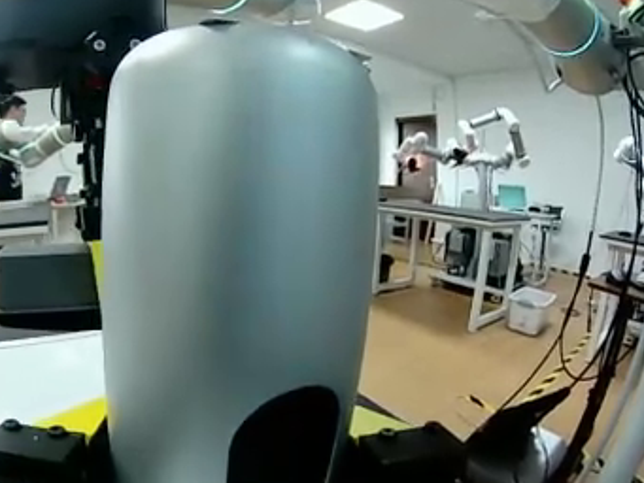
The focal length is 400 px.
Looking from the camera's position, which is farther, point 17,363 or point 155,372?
point 17,363

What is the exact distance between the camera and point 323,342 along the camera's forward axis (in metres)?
0.07

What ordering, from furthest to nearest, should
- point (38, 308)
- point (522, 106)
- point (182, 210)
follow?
point (522, 106), point (38, 308), point (182, 210)

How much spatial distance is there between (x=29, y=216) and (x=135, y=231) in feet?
5.50

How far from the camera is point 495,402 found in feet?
5.44

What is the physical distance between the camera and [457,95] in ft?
18.10

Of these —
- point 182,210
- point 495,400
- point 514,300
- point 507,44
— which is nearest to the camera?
point 182,210

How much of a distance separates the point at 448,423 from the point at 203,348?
170.7cm

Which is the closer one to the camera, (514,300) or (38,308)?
(38,308)

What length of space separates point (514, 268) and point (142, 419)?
3.16m

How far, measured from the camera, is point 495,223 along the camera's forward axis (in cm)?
248.8

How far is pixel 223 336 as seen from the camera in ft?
0.20

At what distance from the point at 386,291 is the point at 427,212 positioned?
0.87 m

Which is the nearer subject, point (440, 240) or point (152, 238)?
point (152, 238)

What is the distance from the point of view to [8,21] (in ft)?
0.34

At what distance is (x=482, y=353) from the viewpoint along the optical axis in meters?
2.20

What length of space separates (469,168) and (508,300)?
319.3 centimetres

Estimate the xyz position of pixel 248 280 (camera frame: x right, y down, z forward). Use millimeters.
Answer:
(-12, 6, 62)

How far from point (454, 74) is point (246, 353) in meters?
6.37

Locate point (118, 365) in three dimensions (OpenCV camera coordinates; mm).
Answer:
(-38, 24, 66)

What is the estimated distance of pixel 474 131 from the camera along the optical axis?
10.376 ft

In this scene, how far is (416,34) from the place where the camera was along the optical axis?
4167mm

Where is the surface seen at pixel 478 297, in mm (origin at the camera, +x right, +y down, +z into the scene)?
(1064, 352, 2516)
